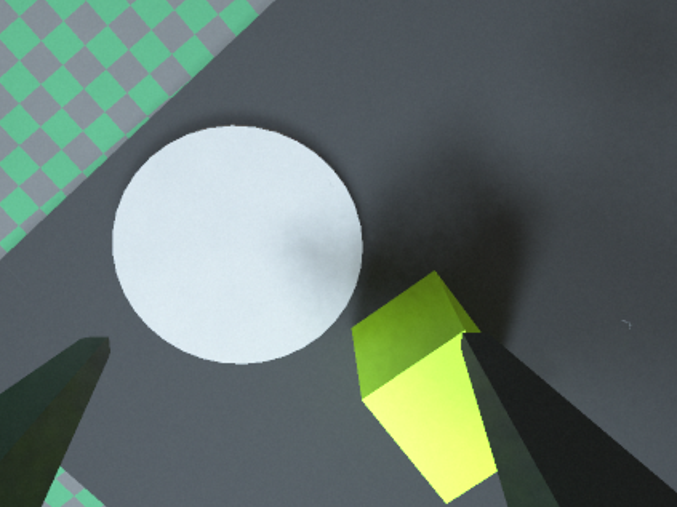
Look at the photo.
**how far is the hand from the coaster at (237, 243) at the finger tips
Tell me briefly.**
I estimate 12.0cm.

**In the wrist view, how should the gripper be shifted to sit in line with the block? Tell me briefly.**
It needs 4.2cm right and 4.7cm down.

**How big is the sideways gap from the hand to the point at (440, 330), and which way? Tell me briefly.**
Close to 4.9cm right.

